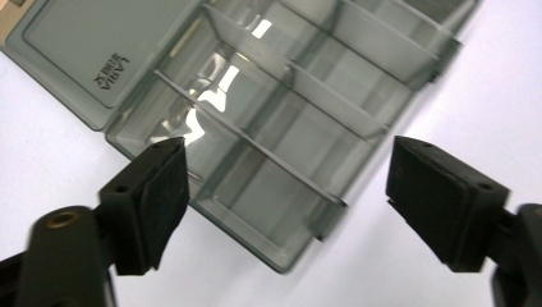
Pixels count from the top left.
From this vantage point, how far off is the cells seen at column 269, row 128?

19.4cm

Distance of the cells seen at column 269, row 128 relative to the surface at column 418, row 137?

10.3cm

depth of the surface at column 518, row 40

19.2cm

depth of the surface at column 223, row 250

19.0cm

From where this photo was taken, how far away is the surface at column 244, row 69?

19.8cm

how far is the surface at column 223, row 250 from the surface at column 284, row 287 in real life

4.8cm

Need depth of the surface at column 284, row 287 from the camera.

18.6cm

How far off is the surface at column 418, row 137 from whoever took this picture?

19.0cm

